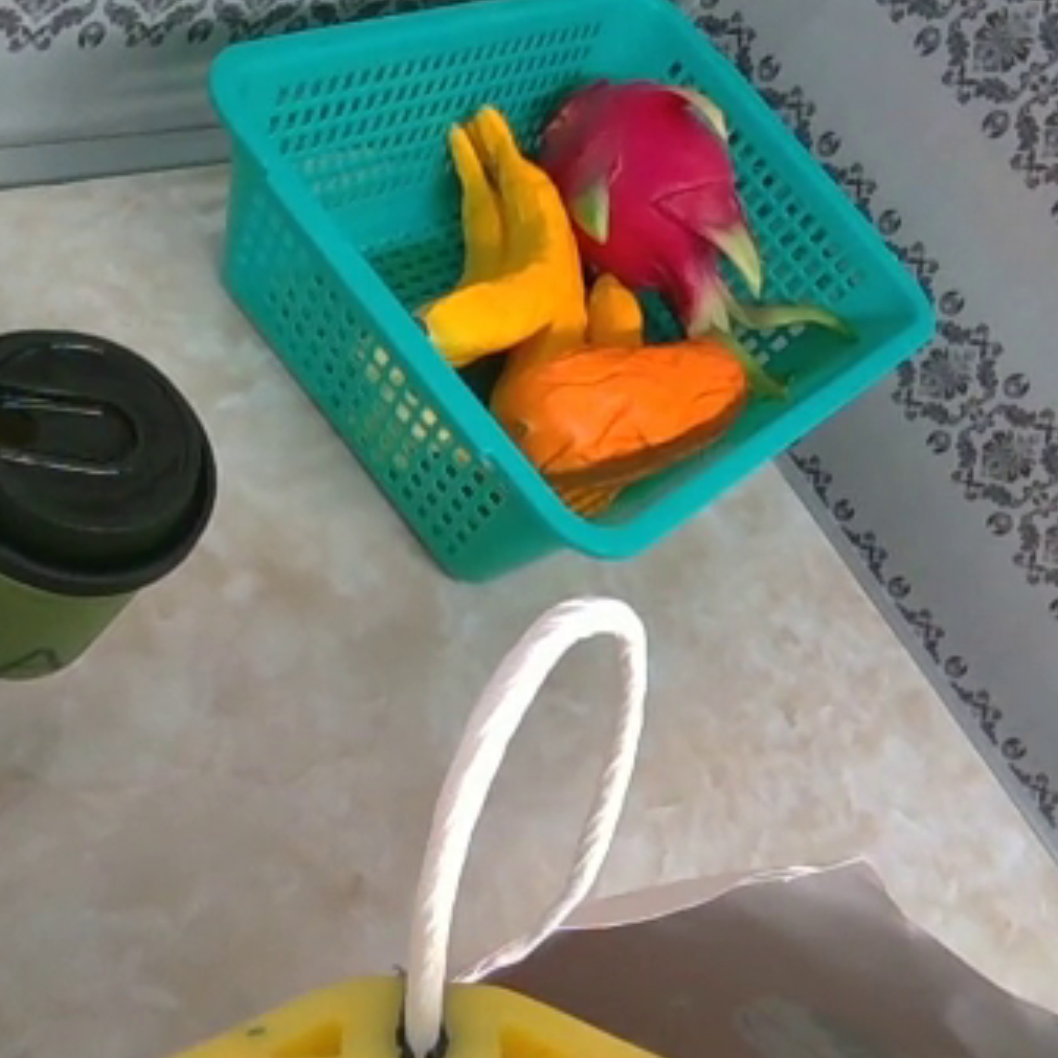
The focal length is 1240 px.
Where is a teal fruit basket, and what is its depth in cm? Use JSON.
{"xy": [340, 114], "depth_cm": 57.2}
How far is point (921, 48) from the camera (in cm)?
67.0
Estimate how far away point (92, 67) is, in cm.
58.0
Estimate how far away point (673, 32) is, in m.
0.693
